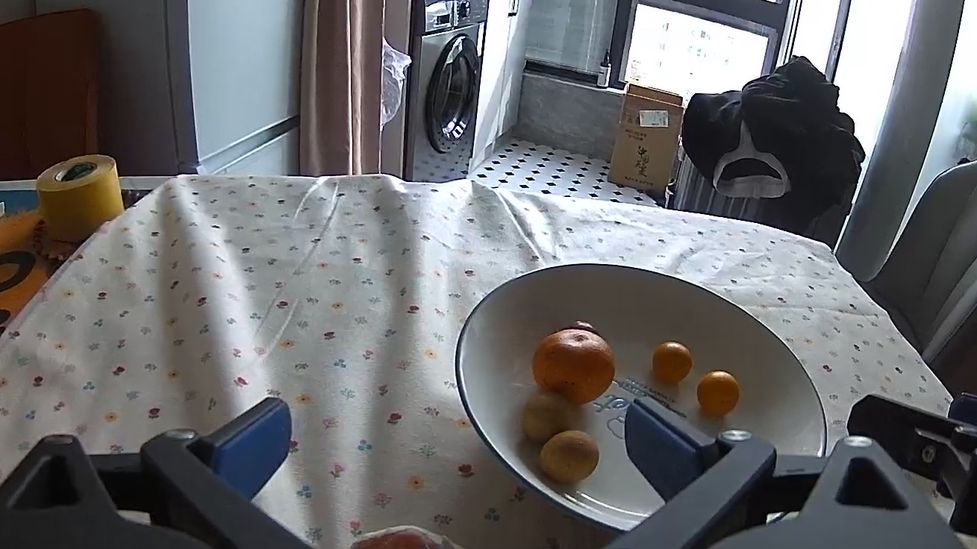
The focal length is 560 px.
The large orange at pixel (572, 361) is at a depth of 11in.
The white plate lies at roughly 14in from the camera.
In the real scene, the large orange at pixel (572, 361) and the white plate at pixel (639, 310) are separated by 4in, point to point.
